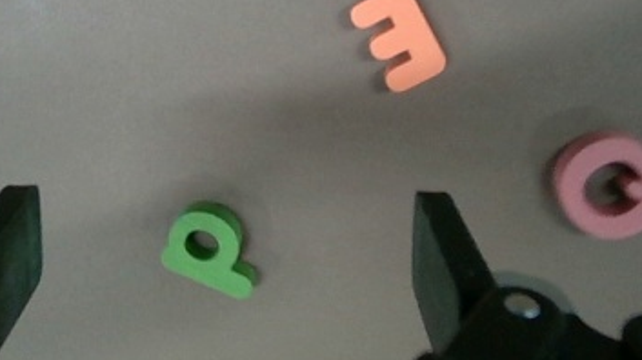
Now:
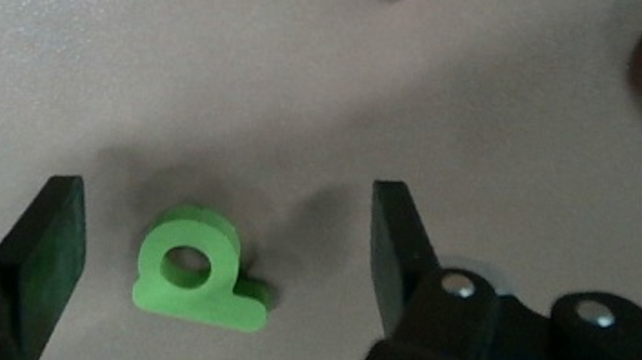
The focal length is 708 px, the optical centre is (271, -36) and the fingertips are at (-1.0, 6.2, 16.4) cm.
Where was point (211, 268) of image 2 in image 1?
[218, 249]
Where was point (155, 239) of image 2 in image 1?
[183, 221]
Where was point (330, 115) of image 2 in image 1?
[323, 161]
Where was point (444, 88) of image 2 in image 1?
[408, 159]
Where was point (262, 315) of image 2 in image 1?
[249, 289]
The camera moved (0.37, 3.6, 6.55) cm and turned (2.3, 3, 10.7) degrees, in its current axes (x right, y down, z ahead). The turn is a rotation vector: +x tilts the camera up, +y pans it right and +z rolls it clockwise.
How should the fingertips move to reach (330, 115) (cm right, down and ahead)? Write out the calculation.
In image 1: (323, 161)
Lens distortion: small
Corrected for the turn = (323, 161) rotated by (-2.3, -3, -10.7) degrees = (325, 181)
Shift in y = 181 − 115 = 66 px
Pixels from centre = 181 − (-36) = 217 px
Depth = (focal length × move down − pixels from centre × move ahead) ÷ shift = (708 × 3.6 − 217 × 6.55) ÷ 66 = (2548.8 − 1421.35) ÷ 66 = 1127.45 ÷ 66 = 17.1 cm
Right of the camera = (x − centre x) × depth ÷ focal length = (330 − 271) × 17.1 ÷ 708 = 1.4 cm
Down from the camera = (y − centre y) × depth ÷ focal length = (115 − (-36)) × 17.1 ÷ 708 = 3.6 cm
Offset = (right, down, depth) − fingertips = (1.4, 3.6, 17.1) − (-1.0, 6.2, 16.4) = (2.4, -2.6, 0.7) cm
Between the fingers? no
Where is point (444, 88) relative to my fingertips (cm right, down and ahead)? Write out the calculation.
In image 1: (408, 159)
Lens distortion: small
Corrected for the turn = (408, 159) rotated by (-2.3, -3, -10.7) degrees = (408, 162)
Shift in y = 162 − 88 = 74 px
Pixels from centre = 162 − (-36) = 198 px
Depth = (focal length × move down − pixels from centre × move ahead) ÷ shift = (708 × 3.6 − 198 × 6.55) ÷ 74 = (2548.8 − 1296.9) ÷ 74 = 1251.9 ÷ 74 = 16.9 cm
Right of the camera = (x − centre x) × depth ÷ focal length = (444 − 271) × 16.9 ÷ 708 = 4.1 cm
Down from the camera = (y − centre y) × depth ÷ focal length = (88 − (-36)) × 16.9 ÷ 708 = 3.0 cm
Offset = (right, down, depth) − fingertips = (4.1, 3.0, 16.9) − (-1.0, 6.2, 16.4) = (5.1, -3.2, 0.5) cm
Between the fingers? no
